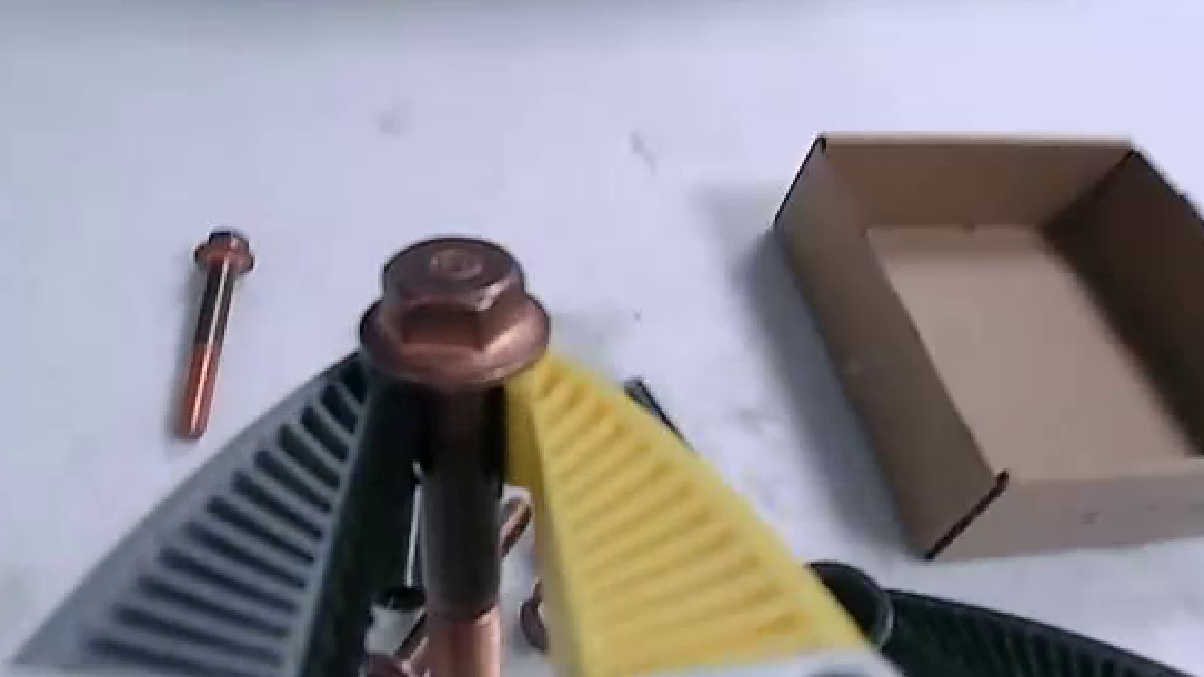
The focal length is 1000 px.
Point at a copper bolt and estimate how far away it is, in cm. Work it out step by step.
Location: (225, 256)
Edge pixels: (178, 417), (232, 231)
Span in the image = √((232 − 178)² + (417 − 231)²) = 194 px
Real span ≈ 6.6 cm
Distance = focal length × real span / span in the image = 1000 × 6.6 / 194 = 34.0 cm
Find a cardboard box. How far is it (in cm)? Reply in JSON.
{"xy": [1014, 291], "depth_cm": 41.0}
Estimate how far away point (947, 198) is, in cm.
41.5
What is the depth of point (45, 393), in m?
0.311
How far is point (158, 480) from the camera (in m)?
0.298
